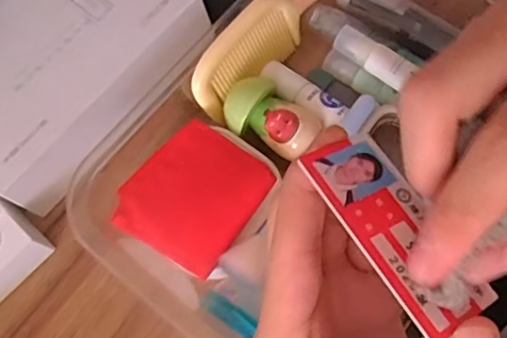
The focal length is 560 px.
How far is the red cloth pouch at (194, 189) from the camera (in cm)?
31.8
